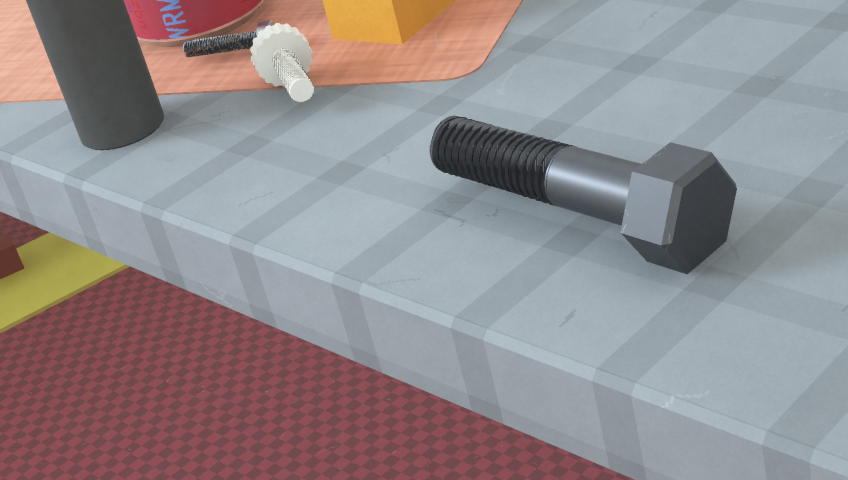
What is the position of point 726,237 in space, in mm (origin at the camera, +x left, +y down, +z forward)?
(-71, -1, 337)

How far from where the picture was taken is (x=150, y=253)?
434 millimetres

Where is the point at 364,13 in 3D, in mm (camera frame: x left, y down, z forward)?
(20, -76, 480)

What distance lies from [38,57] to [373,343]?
240mm

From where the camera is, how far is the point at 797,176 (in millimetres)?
357

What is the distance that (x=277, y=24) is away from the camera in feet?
1.53

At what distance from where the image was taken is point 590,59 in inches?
17.29

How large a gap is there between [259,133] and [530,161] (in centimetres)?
11.9

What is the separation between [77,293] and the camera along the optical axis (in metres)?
2.17

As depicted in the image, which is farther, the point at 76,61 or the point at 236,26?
the point at 236,26

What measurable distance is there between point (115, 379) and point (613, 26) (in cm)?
158.7

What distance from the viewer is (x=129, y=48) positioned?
1.477 feet

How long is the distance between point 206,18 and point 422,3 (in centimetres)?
8.2

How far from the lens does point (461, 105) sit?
1.417ft

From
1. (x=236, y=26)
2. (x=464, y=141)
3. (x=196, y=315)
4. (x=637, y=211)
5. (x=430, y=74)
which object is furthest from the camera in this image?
(x=196, y=315)

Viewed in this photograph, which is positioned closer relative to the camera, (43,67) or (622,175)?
(622,175)

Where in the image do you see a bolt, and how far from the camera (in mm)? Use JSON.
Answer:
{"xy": [643, 199], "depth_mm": 325}

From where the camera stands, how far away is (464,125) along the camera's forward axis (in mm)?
376
